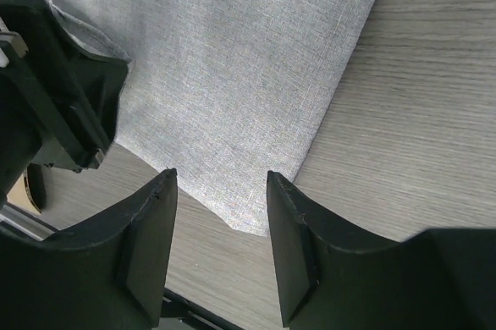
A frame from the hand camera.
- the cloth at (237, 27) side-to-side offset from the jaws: 0.4 inches right
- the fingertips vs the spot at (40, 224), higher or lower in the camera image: higher
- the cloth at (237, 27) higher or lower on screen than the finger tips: higher
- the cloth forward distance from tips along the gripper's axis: 4.3 inches
